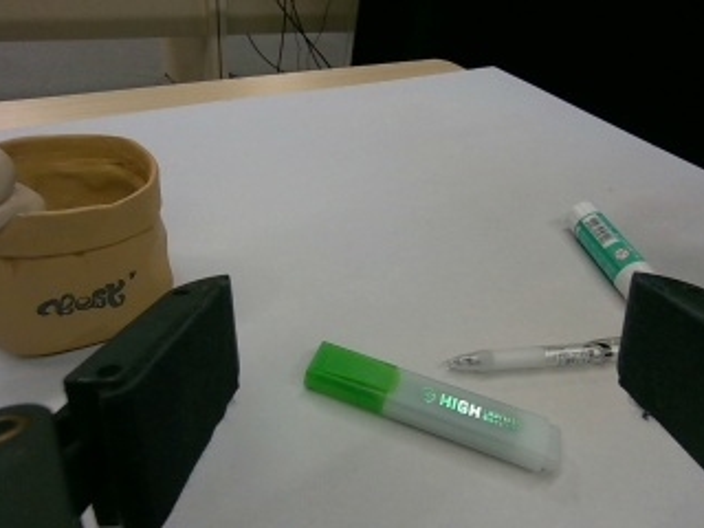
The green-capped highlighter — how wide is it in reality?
From the image, the width of the green-capped highlighter is estimated at 0.9 in.
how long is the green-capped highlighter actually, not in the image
From one end to the other, the green-capped highlighter is roughly 4.7 in.
